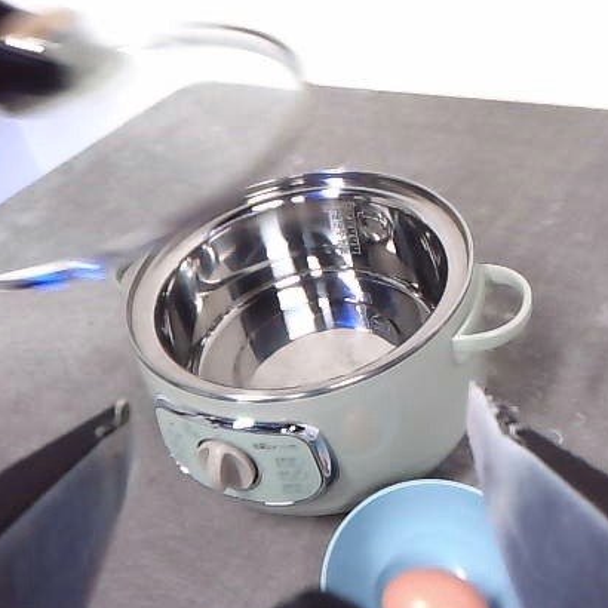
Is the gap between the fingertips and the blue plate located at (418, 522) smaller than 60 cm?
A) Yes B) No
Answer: A) Yes
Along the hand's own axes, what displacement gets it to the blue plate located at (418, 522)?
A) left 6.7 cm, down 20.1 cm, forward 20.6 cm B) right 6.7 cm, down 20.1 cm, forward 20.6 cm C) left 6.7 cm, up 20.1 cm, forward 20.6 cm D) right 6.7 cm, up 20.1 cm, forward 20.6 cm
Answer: B) right 6.7 cm, down 20.1 cm, forward 20.6 cm
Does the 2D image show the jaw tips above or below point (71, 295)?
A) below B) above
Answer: A) below
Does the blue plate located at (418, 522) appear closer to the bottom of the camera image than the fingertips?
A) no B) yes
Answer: B) yes
